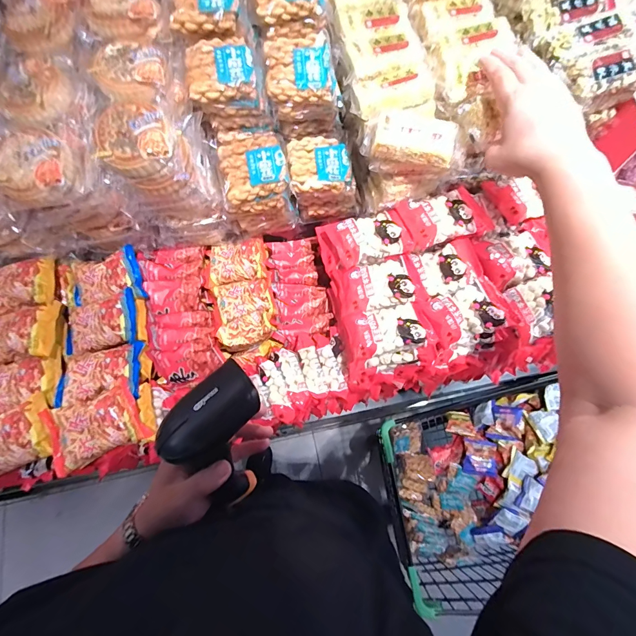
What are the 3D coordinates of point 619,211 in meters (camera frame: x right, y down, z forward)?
(0.262, -0.093, 0.312)

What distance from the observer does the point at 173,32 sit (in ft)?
1.348

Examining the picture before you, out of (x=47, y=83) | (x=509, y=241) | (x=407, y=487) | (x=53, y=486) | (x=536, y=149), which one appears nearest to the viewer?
(x=536, y=149)

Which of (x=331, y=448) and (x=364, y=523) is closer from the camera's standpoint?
(x=364, y=523)

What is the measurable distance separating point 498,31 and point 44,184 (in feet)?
1.810

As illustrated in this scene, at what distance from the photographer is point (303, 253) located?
0.589m

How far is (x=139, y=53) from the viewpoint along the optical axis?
1.289 feet

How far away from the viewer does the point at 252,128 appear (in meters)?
0.461

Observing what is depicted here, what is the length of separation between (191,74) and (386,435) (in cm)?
67.9

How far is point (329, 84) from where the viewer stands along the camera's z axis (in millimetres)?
416

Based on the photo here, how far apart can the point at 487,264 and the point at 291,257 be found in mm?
293

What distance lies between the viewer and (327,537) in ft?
1.223

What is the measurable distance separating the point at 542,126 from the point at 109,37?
1.554ft

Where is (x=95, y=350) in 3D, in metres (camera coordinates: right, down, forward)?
(-0.282, 0.041, 0.455)

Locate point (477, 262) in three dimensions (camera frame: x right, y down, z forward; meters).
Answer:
(0.212, -0.074, 0.480)

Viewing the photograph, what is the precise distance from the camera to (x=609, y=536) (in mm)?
208

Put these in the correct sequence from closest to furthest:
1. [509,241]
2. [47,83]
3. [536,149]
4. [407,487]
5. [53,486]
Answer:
[536,149] → [47,83] → [509,241] → [407,487] → [53,486]

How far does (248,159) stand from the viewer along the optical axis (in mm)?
440

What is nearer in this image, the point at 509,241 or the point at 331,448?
the point at 509,241

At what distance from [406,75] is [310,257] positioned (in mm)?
274

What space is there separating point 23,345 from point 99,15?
0.381 metres

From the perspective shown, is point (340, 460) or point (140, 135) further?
point (340, 460)

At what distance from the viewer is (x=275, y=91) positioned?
0.416 m
